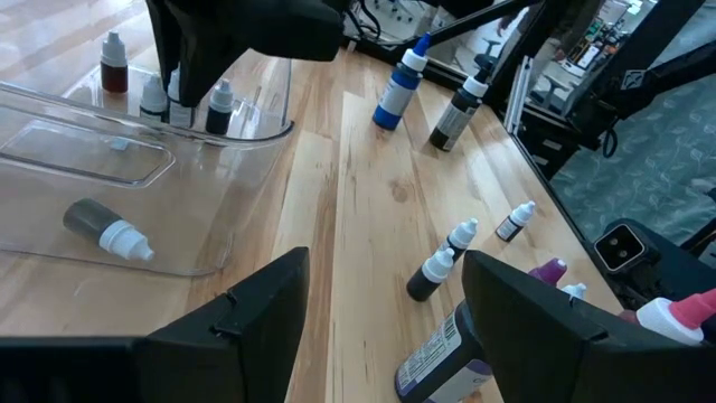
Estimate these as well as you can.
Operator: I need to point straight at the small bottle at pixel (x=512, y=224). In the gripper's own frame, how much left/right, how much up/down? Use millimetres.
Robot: right: 144 millimeters, then down: 89 millimeters
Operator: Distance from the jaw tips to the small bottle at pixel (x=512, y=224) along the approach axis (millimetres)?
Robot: ~245 millimeters
